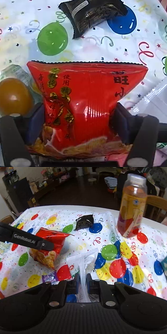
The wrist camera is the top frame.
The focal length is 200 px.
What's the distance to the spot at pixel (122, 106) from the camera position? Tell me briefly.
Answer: Approximately 13.4cm.
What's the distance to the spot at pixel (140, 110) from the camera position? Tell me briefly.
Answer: 18.8cm, roughly.
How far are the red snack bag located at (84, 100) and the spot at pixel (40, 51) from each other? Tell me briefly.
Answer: Around 11.5cm, point to point.
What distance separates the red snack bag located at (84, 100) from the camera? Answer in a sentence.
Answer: The depth is 13.5cm.
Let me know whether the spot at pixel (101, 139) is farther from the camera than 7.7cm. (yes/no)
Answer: Yes
